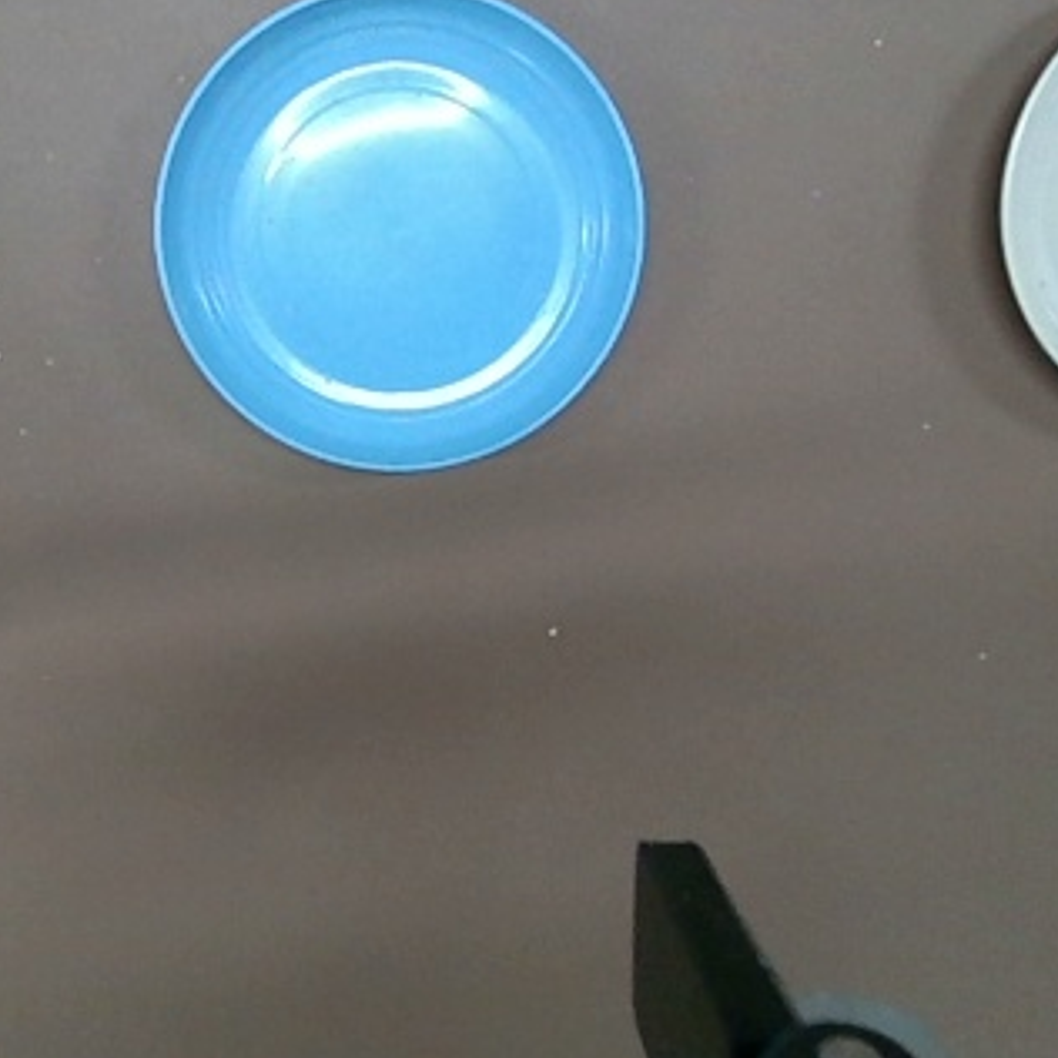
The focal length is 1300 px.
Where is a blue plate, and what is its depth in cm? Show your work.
Position in the image: (400, 195)
Opposite edges: (159, 225), (641, 225)
Size in pixels = 641 - 159 = 482 px
True size ~ 19.8 cm
Distance = focal length * true size / size in pixels = 1300 * 19.8 / 482 = 53.4 cm
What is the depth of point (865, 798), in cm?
58.3
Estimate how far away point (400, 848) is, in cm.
58.7
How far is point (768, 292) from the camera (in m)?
0.55
